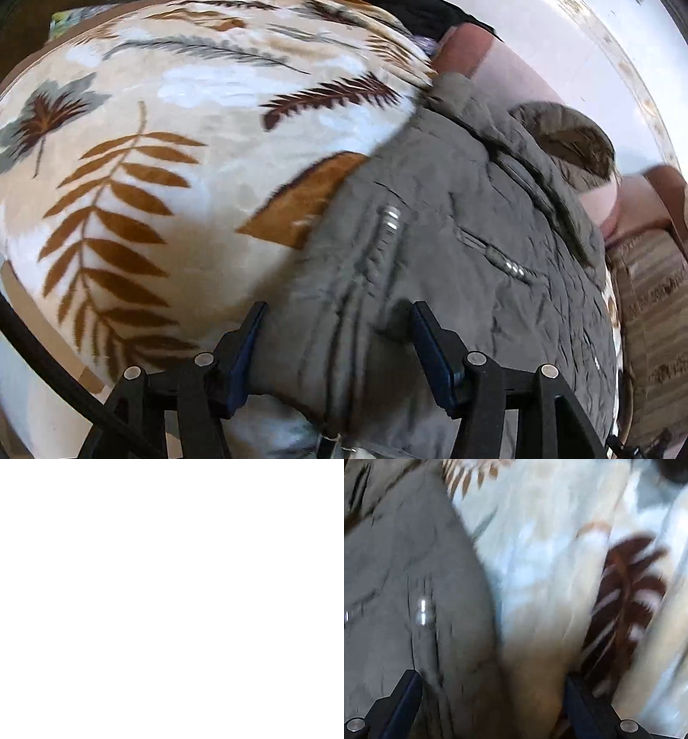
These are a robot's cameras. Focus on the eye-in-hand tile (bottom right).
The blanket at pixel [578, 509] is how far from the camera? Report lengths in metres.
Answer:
0.155 m.
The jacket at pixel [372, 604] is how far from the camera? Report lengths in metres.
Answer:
0.184 m.
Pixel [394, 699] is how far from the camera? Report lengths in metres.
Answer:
0.087 m.
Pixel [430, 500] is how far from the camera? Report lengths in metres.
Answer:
0.199 m.
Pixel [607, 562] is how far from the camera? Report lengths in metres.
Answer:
0.131 m.
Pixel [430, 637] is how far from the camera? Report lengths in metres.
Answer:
0.135 m.
